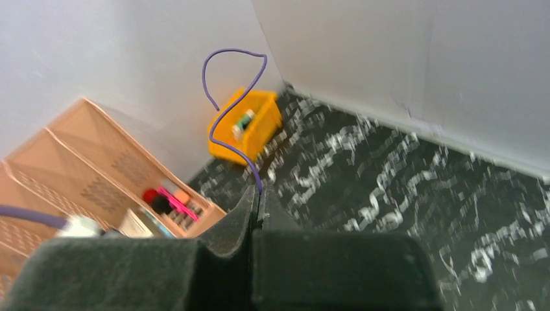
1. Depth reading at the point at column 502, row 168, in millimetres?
461 millimeters
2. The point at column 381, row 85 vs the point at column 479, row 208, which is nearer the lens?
the point at column 479, row 208
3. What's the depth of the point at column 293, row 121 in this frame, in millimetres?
698 millimeters
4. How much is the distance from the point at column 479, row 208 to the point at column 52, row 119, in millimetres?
734 millimeters
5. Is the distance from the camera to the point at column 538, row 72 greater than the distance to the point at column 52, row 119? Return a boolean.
false
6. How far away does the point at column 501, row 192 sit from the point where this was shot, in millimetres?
437 millimeters
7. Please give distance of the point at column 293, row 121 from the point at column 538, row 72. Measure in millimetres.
448 millimeters
